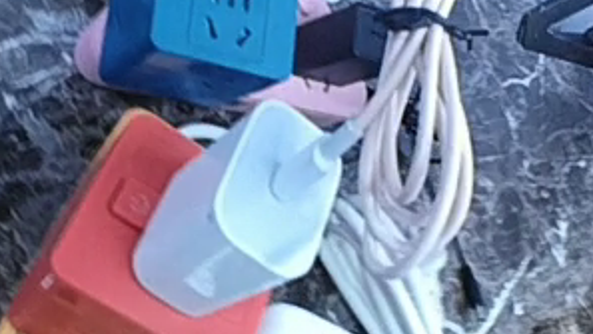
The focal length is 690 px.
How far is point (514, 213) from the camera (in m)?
0.435
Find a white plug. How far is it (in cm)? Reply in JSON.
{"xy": [234, 211], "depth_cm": 14.5}
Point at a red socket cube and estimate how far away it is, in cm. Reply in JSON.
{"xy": [96, 285], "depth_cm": 17.0}
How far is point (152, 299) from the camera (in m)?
0.174
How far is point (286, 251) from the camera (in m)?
0.149
